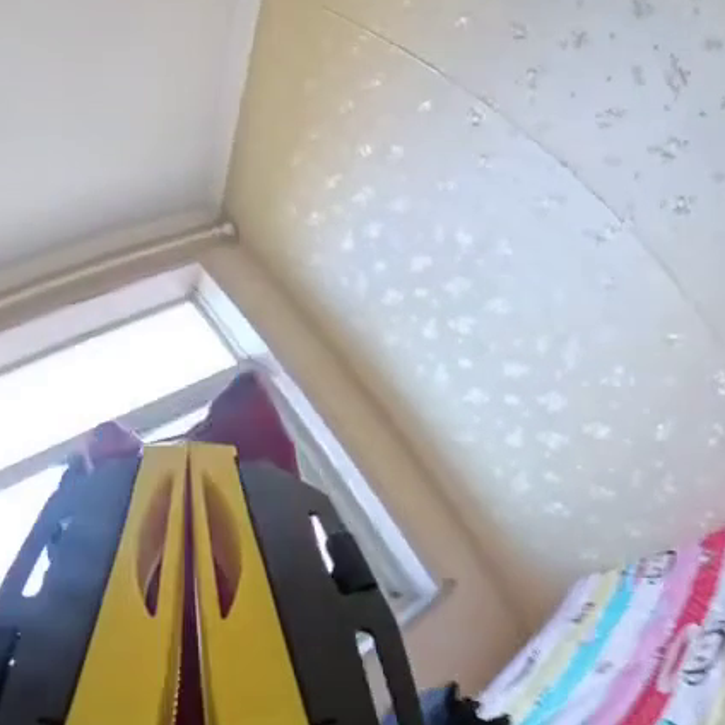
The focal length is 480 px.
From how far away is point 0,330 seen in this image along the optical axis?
188.9 cm

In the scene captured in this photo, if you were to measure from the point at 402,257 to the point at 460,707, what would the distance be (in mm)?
1547

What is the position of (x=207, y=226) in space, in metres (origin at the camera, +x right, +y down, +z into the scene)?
(-0.850, -0.815, 2.675)

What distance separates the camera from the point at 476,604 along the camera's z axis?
1980mm

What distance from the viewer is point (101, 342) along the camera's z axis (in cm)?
235.8

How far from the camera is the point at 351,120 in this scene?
1809 millimetres

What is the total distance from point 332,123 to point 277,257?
2.778 ft

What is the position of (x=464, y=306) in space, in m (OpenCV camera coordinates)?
(0.382, -0.208, 1.832)

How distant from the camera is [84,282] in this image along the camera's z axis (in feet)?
7.288

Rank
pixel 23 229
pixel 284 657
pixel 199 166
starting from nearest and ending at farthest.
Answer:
pixel 284 657, pixel 23 229, pixel 199 166

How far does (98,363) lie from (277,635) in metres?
2.599

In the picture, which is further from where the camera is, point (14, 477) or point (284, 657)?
point (14, 477)

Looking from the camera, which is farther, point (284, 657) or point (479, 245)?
point (479, 245)

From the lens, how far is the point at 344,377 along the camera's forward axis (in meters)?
2.418

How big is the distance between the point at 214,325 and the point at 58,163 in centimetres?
122.1

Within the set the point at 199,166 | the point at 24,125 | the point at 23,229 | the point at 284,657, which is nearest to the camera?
the point at 284,657

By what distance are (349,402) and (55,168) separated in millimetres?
1764

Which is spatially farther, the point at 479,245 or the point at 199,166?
the point at 199,166

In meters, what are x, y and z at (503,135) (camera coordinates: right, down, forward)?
(0.469, -0.688, 1.439)

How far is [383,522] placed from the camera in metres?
2.094

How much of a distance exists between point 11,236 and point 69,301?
0.453 m

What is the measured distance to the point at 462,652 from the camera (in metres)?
1.824

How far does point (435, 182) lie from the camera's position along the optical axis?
1694 mm
